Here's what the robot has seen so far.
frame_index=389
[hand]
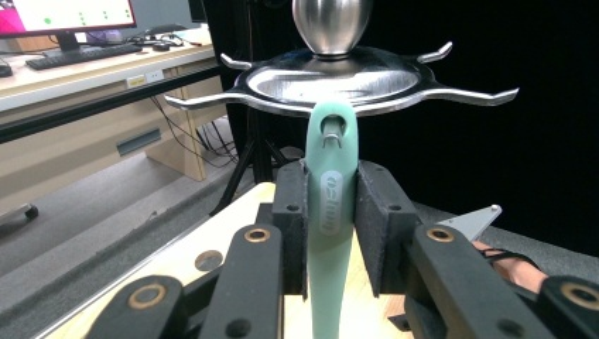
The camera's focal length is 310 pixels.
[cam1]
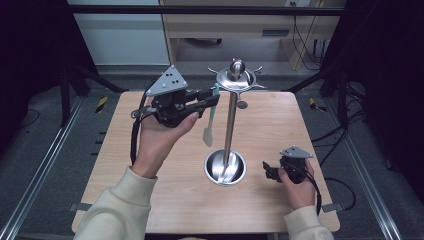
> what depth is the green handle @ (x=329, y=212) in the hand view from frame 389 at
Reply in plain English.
Roughly 0.11 m.
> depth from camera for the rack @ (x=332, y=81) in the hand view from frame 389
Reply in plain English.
Estimated at 0.10 m.
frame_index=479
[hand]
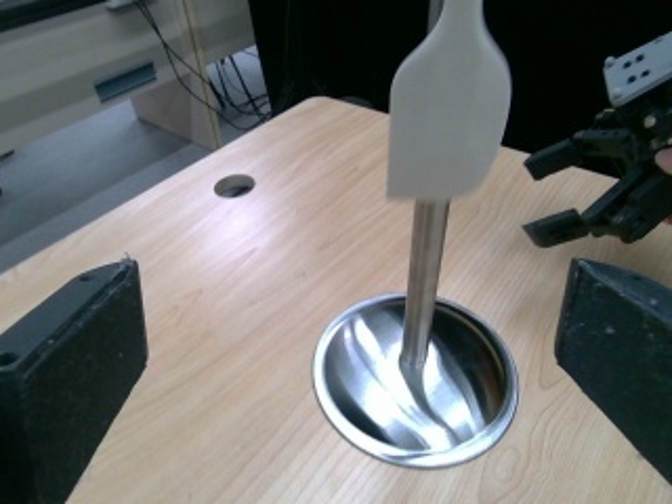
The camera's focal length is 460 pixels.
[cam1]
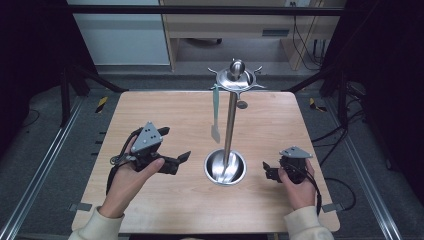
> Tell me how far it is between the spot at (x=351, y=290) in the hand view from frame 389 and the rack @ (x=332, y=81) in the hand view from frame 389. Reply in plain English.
Roughly 0.46 m.
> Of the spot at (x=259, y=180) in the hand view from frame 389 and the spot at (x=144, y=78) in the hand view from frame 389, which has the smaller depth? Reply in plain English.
The spot at (x=144, y=78) in the hand view from frame 389 sits closer.
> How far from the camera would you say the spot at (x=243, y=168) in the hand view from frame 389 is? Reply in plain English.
I'd say 1.53 m.
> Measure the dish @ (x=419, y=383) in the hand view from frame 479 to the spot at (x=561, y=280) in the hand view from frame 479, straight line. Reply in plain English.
Roughly 0.17 m in a straight line.
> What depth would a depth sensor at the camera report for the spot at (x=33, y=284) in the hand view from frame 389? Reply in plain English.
The camera is 1.24 m from the spot at (x=33, y=284) in the hand view from frame 389.
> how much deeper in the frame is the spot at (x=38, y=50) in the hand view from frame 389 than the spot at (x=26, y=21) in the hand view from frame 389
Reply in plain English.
It's 0.23 m deeper.
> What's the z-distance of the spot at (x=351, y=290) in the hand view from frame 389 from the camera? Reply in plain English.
Approximately 0.49 m.
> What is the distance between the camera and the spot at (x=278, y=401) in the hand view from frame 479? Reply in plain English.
About 0.33 m from the camera.
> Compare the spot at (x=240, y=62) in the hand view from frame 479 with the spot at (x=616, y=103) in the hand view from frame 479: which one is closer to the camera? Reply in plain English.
That would be the spot at (x=616, y=103) in the hand view from frame 479.
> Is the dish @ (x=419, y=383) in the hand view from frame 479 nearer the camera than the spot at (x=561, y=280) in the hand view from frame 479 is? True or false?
true
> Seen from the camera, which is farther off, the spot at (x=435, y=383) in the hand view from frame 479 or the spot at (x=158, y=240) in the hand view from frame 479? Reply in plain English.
That would be the spot at (x=158, y=240) in the hand view from frame 479.
